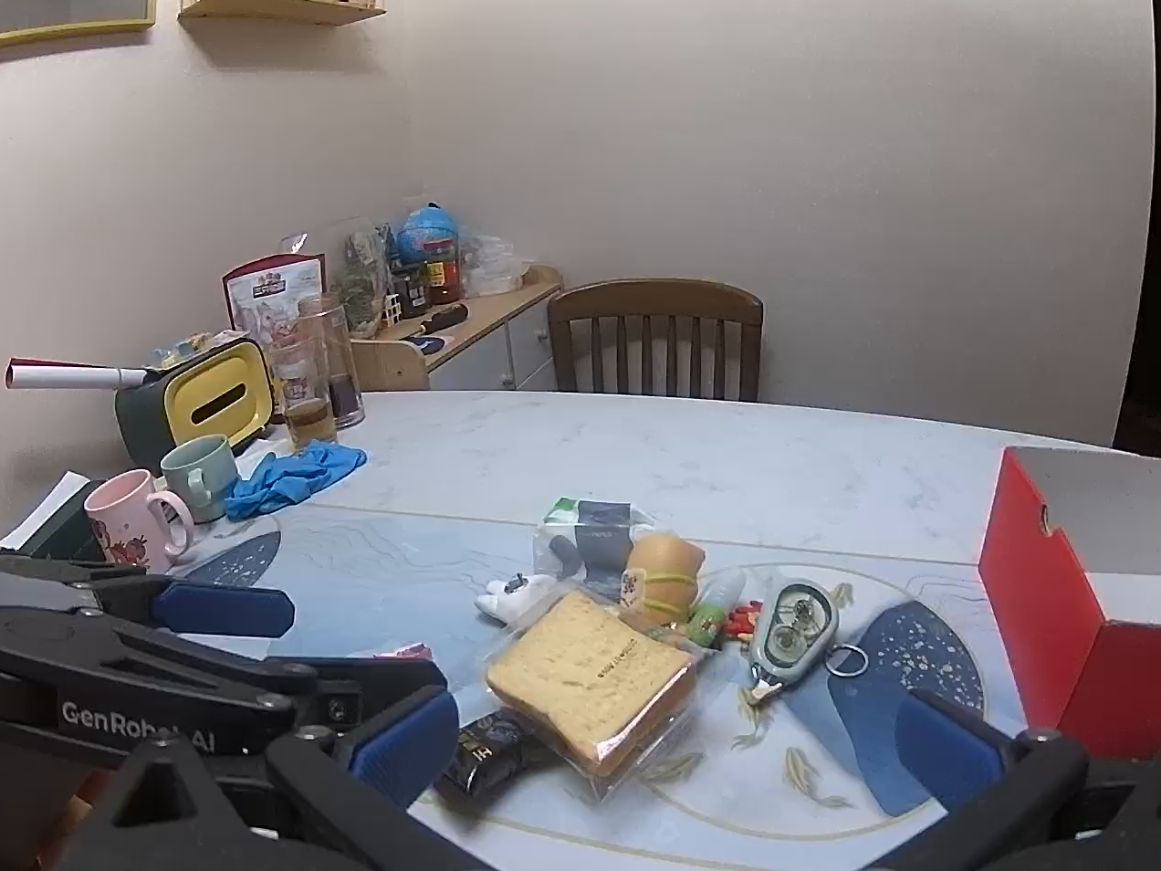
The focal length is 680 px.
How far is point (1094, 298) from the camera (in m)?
1.19
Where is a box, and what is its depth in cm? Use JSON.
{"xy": [1158, 596], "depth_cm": 45.3}
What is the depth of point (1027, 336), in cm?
126.5
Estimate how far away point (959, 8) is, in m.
0.93
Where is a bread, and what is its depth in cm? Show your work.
Position in the image: (595, 687)
Edges: (542, 734), (634, 630)
Size in the image = sqrt((634 - 542)**2 + (734 - 630)**2) = 139 px
Real size ~ 7.6 cm
Depth = focal length * real size / size in the image = 680 * 7.6 / 139 = 37.2 cm
